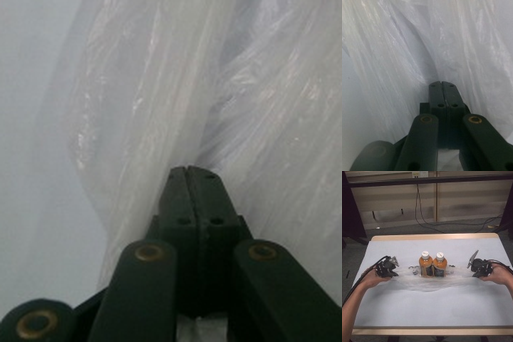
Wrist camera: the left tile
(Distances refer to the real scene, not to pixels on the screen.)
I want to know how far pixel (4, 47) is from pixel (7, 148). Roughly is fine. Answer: Approximately 4cm.
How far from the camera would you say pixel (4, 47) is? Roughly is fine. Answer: 14cm, roughly.
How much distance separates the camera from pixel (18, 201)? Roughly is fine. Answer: Around 14cm.
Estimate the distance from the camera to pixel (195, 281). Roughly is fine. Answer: Looks like 8cm.
